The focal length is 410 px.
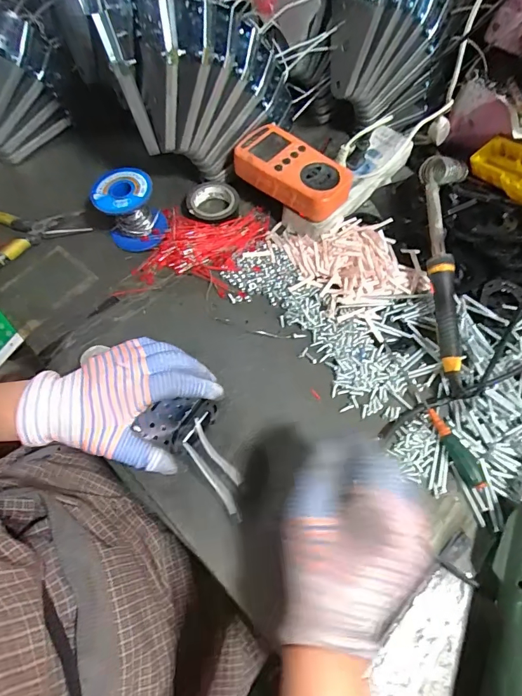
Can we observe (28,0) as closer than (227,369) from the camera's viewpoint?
No

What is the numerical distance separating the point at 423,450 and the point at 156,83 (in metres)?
0.434

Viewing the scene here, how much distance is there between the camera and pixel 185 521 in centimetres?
35.1

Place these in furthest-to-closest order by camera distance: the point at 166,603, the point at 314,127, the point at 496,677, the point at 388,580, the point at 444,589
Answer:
the point at 314,127, the point at 166,603, the point at 444,589, the point at 496,677, the point at 388,580

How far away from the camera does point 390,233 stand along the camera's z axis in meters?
0.475

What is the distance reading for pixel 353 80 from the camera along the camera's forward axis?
1.518 feet

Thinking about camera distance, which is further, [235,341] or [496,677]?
[235,341]

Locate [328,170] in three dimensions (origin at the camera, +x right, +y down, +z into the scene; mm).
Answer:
(72, -190, 440)

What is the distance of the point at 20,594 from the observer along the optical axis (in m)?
0.258

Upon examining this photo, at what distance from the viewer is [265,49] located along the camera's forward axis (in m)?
0.422

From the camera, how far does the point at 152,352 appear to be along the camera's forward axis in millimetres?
359

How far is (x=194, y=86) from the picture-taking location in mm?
396

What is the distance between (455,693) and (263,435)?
23.8 cm

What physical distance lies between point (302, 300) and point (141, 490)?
9.65 inches

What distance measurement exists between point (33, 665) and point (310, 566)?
166 mm

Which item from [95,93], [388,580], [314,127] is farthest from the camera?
[314,127]

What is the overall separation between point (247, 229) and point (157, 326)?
0.156 meters

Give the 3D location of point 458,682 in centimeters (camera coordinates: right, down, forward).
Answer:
(14.8, 25.2, 31.0)

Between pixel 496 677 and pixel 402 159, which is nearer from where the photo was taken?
pixel 496 677

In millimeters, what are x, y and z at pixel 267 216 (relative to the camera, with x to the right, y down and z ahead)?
(7, -157, 490)

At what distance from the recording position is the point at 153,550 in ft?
1.442

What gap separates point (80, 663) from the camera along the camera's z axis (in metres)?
0.322

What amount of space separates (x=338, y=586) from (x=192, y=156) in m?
0.432
